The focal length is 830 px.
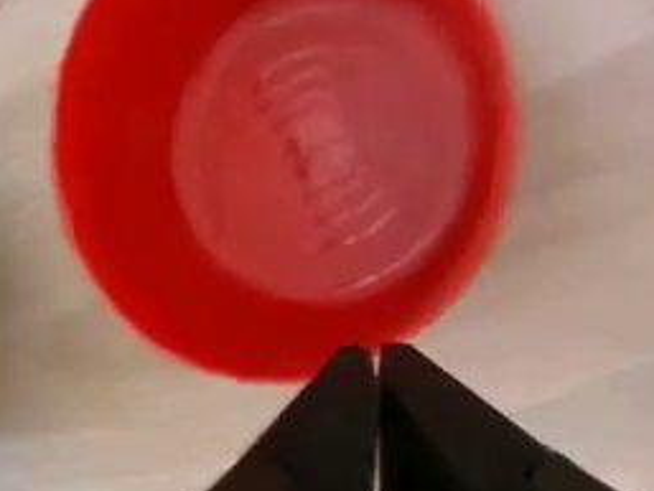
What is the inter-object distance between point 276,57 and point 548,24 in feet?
0.25

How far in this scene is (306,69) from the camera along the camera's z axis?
231mm

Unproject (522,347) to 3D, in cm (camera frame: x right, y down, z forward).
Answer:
(5.4, 2.8, 23.2)

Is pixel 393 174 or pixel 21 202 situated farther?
pixel 21 202

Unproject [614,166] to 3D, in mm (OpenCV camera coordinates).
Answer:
(76, -21, 224)

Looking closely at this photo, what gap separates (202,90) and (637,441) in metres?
0.24

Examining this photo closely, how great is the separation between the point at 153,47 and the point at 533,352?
5.30 inches

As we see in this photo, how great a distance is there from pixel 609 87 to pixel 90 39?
13.9 cm

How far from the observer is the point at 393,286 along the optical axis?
21.7 cm

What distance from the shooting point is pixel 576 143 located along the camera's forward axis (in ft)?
0.75

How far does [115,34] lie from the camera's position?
218mm

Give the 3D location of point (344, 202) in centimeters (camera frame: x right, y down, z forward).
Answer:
(0.4, -1.2, 22.6)

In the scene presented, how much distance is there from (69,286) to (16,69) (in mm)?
85

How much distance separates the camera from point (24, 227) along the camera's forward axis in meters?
0.30

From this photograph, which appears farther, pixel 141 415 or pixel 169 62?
pixel 141 415

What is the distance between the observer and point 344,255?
225 mm

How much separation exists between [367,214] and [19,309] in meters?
0.15

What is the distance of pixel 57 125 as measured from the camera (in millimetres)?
214

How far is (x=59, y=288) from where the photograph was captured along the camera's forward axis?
292 millimetres

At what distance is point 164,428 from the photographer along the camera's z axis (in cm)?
27.6
